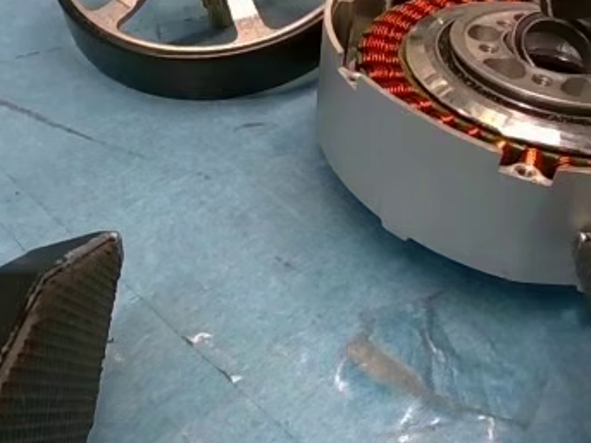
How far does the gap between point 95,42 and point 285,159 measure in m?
0.057

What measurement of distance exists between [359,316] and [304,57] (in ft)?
0.237

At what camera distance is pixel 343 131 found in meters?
0.124

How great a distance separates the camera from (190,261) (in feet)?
0.419

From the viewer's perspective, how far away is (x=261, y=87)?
166mm

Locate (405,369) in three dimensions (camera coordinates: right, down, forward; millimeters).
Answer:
(18, 24, 113)

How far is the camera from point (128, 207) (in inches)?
5.41

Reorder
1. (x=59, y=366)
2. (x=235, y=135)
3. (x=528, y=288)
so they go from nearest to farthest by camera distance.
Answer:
(x=59, y=366)
(x=528, y=288)
(x=235, y=135)

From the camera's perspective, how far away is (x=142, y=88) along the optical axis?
0.167 m

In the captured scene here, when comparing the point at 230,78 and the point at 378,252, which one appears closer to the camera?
the point at 378,252

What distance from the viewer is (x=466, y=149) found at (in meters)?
0.104

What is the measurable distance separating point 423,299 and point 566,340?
0.025 m

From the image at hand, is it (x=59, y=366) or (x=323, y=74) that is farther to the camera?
(x=323, y=74)

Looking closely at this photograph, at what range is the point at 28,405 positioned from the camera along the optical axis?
7.0 centimetres

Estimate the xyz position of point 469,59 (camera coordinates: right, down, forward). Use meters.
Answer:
(0.033, -0.031, 0.128)

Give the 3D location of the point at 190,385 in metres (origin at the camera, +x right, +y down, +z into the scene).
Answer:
(-0.017, 0.026, 0.108)

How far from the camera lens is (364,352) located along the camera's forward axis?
0.115 metres

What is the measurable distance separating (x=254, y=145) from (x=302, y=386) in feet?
0.210

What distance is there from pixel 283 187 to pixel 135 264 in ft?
0.119

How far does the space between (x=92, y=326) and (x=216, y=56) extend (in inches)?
3.26

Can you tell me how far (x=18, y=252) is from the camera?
0.415 ft

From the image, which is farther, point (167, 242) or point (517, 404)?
point (167, 242)

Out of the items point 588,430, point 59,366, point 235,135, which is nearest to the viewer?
point 59,366
